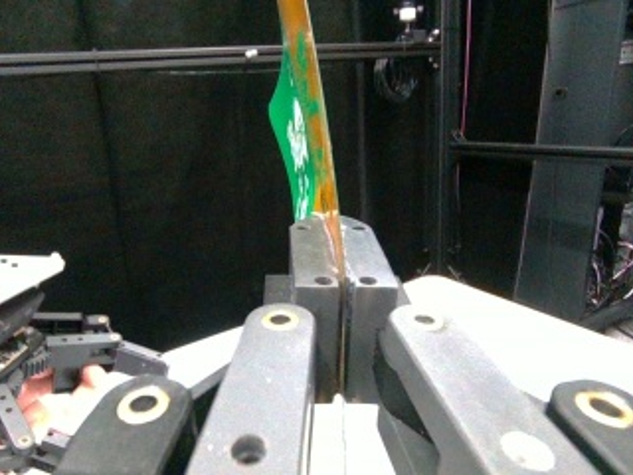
Query: Is the spot at pixel (x=232, y=220) less than 2000 millimetres from the camera?
Result: yep
Query: Camera distance of the spot at pixel (x=285, y=357) in mm? Tell me briefly.
Result: Close to 64 millimetres.
Query: is the spot at pixel (x=14, y=204) nearer to camera compared to the spot at pixel (x=410, y=50)
Result: yep
